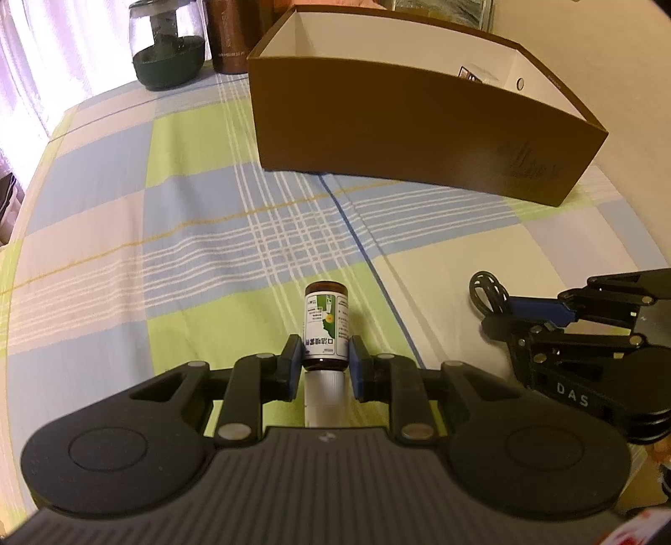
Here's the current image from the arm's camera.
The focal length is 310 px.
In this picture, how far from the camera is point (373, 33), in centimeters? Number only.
34.7
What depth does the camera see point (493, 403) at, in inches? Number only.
2.6
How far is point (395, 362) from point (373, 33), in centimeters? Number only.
43.8
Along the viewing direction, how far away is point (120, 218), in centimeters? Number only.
25.0
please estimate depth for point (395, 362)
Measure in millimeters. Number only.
102
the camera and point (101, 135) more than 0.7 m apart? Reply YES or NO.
NO
